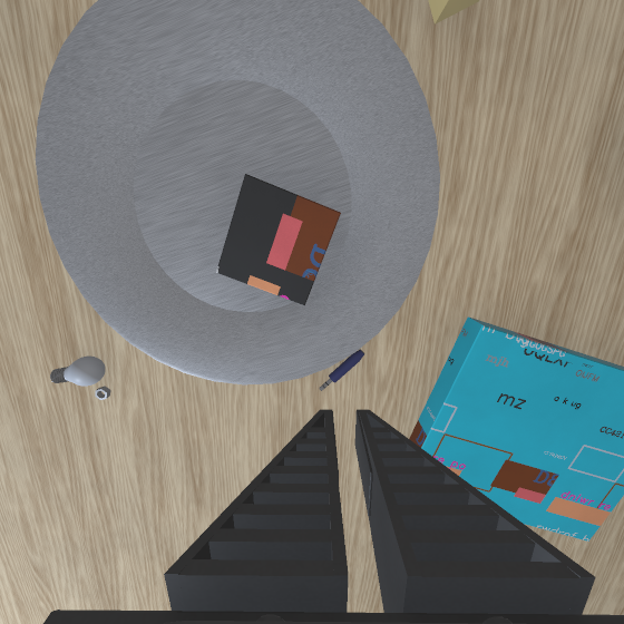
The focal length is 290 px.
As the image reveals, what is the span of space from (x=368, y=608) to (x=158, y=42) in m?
0.53

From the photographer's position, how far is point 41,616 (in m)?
0.33

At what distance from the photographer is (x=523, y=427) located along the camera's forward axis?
0.23 metres

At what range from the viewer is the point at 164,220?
0.682ft

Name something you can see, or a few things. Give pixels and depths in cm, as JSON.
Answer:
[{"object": "nut", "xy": [100, 395], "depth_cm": 24.8}, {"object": "bulb", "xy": [80, 371], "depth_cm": 22.1}, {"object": "box", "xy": [276, 240], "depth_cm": 18.0}, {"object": "plate", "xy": [183, 155], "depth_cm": 19.7}, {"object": "plug", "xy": [343, 368], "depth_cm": 23.3}]

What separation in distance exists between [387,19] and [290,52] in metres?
0.06

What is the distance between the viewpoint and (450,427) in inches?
9.02

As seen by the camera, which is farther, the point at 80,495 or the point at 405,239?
the point at 80,495

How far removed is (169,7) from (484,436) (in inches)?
13.99

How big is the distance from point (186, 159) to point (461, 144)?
0.19m

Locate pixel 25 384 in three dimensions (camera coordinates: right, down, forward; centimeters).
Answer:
(-24.5, 6.2, 24.9)

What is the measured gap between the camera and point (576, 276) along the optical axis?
219 mm

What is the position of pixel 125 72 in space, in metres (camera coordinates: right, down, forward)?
(-0.114, -0.146, 0.179)

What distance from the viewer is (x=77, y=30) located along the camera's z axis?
0.17 m

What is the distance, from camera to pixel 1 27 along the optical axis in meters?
0.18

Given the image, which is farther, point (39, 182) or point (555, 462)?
point (555, 462)

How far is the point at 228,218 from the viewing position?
0.21 m

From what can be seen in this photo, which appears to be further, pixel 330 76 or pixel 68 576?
pixel 68 576
